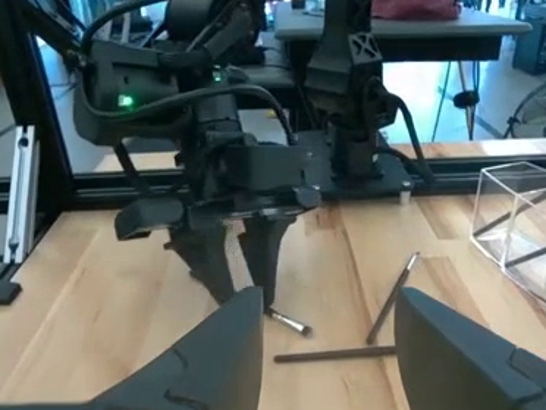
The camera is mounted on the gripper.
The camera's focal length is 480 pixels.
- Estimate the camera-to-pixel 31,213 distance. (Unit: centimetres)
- 52.1 centimeters
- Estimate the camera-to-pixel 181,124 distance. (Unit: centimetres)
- 36.3 centimeters
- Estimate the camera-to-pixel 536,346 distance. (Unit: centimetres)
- 35.2 centimeters
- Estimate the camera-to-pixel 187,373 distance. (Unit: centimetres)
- 6.4 centimeters
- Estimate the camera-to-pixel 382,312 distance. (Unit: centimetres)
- 39.3 centimeters
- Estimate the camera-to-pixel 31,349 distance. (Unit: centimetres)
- 37.6 centimeters
